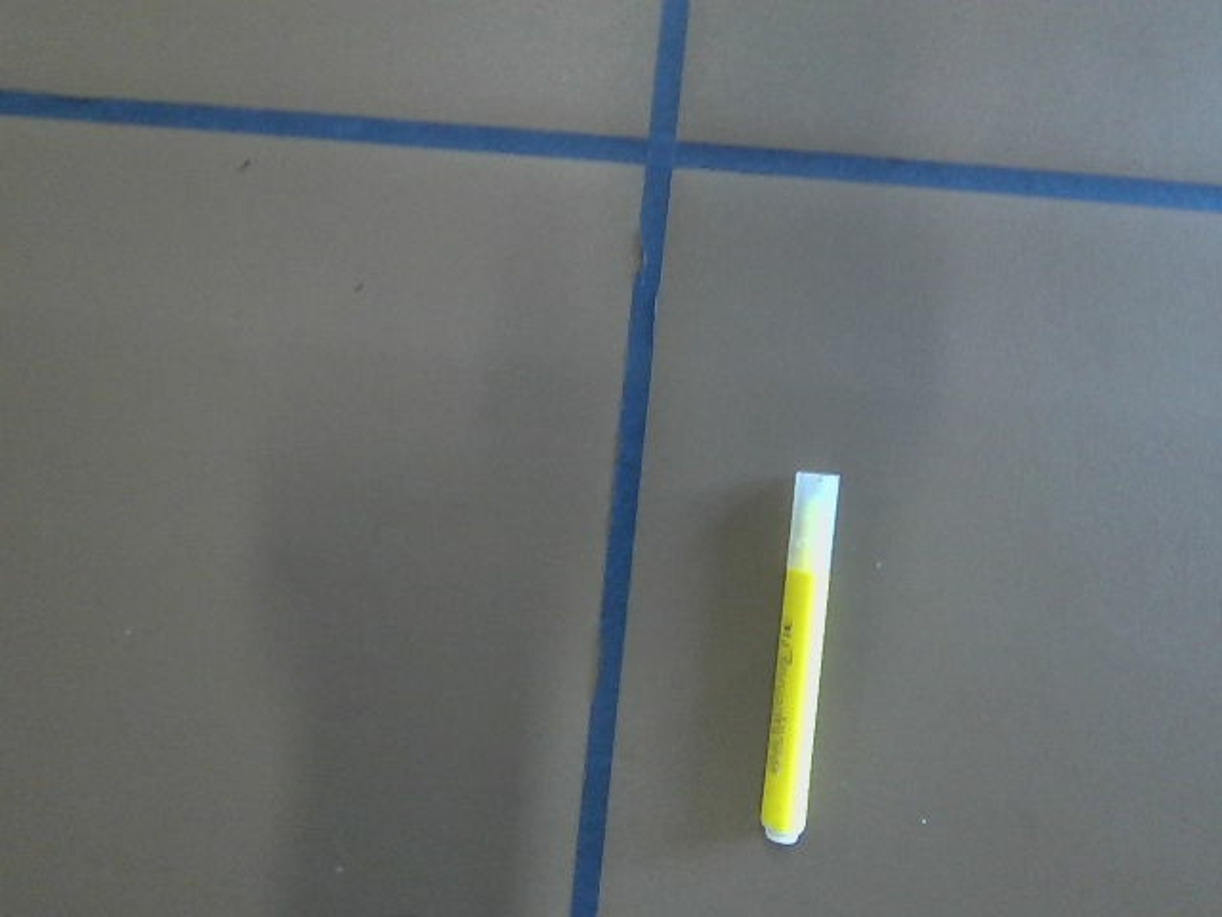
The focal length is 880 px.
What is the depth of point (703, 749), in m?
0.328
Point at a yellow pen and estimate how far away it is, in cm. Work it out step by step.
Pixel: (793, 658)
Edges: (780, 845), (817, 472)
Size in pixels = sqrt((817 - 780)^2 + (845 - 472)^2) = 375 px
True size: about 13.4 cm
Depth = focal length * true size / size in pixels = 880 * 13.4 / 375 = 31.4 cm
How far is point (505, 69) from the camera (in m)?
0.336
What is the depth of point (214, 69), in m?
0.340
